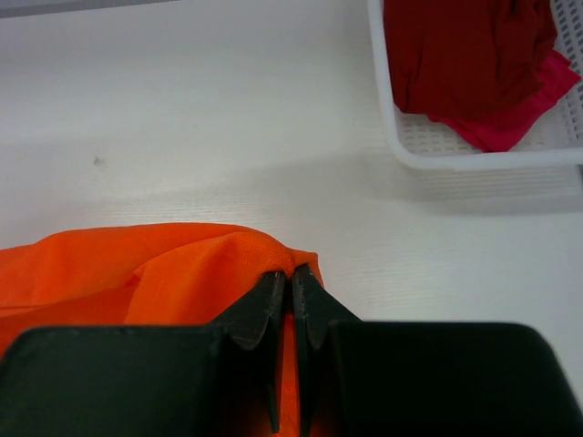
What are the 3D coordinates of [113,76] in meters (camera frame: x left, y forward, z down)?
(0.255, 0.519, -0.206)

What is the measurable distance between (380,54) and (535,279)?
0.308m

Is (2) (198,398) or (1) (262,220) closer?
(2) (198,398)

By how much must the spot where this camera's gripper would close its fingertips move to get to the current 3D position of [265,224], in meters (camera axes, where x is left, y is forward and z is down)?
(0.028, 0.299, -0.012)

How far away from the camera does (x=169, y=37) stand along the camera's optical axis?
1.733ft

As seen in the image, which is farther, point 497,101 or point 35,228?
point 35,228

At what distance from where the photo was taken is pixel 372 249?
1.411 ft

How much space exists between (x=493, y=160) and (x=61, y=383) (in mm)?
382

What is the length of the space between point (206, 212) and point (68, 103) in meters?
0.272

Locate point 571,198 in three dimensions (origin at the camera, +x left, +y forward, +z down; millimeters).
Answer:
(-340, 426, -22)

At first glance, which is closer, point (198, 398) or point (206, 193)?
point (198, 398)

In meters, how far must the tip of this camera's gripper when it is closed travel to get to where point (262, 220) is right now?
0.302

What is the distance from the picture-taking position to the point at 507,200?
1.414 ft

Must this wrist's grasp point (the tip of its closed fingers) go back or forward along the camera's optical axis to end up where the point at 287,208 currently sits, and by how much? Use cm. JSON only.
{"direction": "forward", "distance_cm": 30.2}

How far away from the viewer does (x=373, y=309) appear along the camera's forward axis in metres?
0.413

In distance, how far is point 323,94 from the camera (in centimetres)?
48.5

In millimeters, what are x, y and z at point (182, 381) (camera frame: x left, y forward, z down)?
(9, 30, 14)

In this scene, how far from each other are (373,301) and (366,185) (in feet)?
0.466

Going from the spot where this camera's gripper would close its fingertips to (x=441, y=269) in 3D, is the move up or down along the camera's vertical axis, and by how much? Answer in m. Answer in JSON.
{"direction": "down", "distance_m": 0.041}

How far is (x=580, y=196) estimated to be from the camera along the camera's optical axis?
0.426 m

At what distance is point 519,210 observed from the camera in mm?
427

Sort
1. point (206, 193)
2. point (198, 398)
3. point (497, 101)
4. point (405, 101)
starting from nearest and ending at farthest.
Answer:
point (198, 398), point (497, 101), point (405, 101), point (206, 193)

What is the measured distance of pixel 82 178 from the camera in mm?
484

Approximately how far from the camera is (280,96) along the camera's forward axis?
489mm

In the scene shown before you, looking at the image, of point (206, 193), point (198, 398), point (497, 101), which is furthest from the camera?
point (206, 193)

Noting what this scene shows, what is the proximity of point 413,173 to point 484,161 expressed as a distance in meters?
0.114

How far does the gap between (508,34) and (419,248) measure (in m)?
0.262
